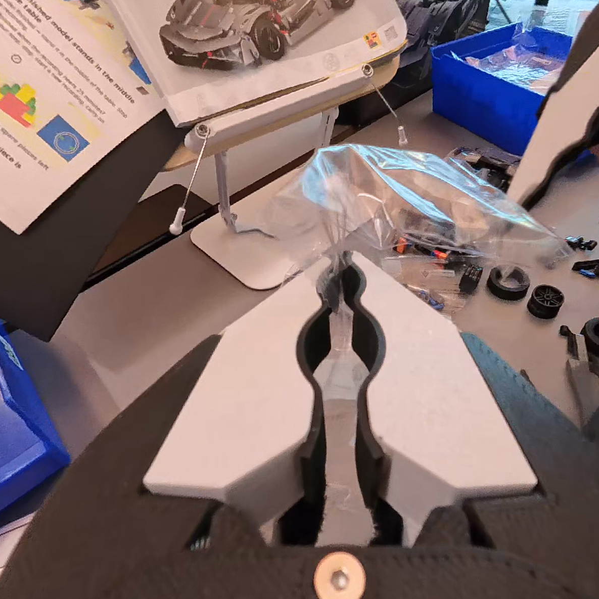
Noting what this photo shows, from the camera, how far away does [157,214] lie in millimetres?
603

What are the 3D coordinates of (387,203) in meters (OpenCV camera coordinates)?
(0.031, -0.033, 0.136)

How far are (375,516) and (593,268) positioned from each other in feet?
1.188

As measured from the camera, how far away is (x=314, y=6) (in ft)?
1.352

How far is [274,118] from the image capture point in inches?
15.75

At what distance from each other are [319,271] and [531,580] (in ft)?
0.280

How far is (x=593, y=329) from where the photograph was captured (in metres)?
0.367

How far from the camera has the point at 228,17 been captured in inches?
14.68

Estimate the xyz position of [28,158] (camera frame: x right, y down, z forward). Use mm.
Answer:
(-214, -113, 353)

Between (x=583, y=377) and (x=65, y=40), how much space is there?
52.8cm

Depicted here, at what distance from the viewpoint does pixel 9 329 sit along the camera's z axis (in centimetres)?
48.8

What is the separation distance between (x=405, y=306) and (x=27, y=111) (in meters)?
0.378

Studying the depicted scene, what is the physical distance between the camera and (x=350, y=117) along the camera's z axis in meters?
0.704

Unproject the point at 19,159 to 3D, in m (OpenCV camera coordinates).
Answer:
(-0.219, -0.111, 0.352)

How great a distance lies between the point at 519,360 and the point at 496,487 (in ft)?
1.183

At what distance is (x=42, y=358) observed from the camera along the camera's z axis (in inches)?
17.94

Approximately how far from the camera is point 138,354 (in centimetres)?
44.1
